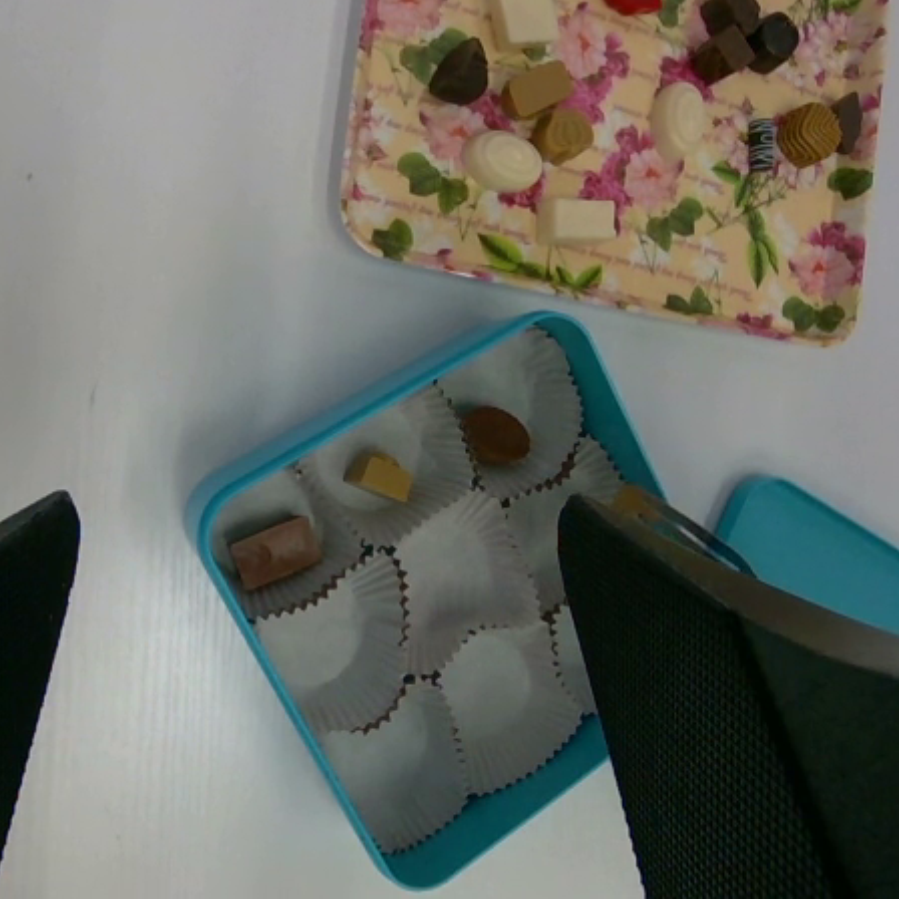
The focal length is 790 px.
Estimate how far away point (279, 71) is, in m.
0.348
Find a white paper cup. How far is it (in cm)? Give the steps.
Position in the image: (398, 769)
Endpoints: (382, 723), (441, 828)
Apparent span = √((441 - 382)² + (828 - 723)²) = 120 px
Physical span ≈ 5.2 cm
Distance = focal length × physical span / apparent span = 790 × 5.2 / 120 = 34.2 cm
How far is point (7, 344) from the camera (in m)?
0.318
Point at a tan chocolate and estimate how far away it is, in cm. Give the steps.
Position in the image: (536, 91)
Endpoints: (503, 107), (568, 75)
Apparent span = √((568 - 503)² + (107 - 75)²) = 72 px
Physical span ≈ 3.4 cm
Distance = focal length × physical span / apparent span = 790 × 3.4 / 72 = 37.3 cm
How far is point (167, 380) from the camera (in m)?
0.336
